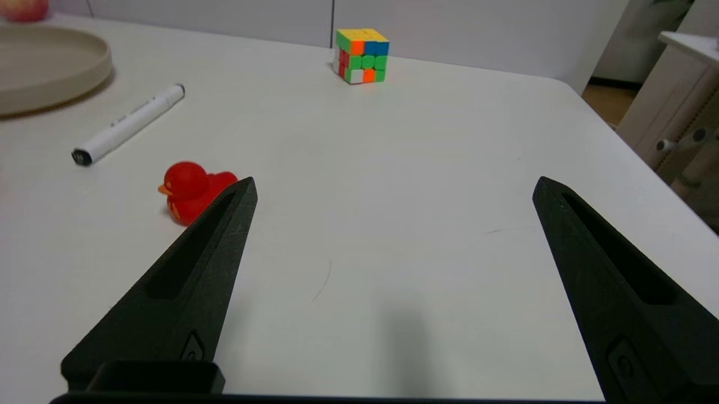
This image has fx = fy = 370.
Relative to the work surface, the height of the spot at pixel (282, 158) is 0 cm.
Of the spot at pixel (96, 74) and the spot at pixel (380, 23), the spot at pixel (380, 23) is higher.
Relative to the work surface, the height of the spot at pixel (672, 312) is 13 cm.
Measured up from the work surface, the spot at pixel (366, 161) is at 0 cm.
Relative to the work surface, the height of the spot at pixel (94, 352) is 12 cm.
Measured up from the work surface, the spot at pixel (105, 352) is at 12 cm.
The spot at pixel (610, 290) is 13 cm above the work surface.
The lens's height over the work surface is 19 cm.
